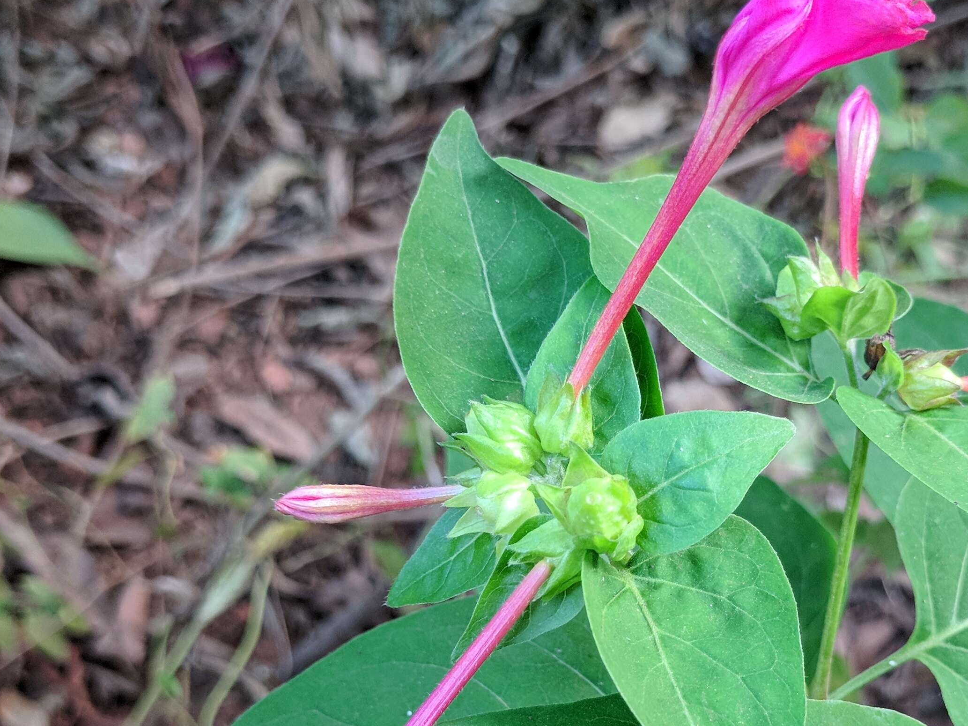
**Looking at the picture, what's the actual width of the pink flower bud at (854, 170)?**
0.3 cm

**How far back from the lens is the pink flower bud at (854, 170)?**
12.8 cm

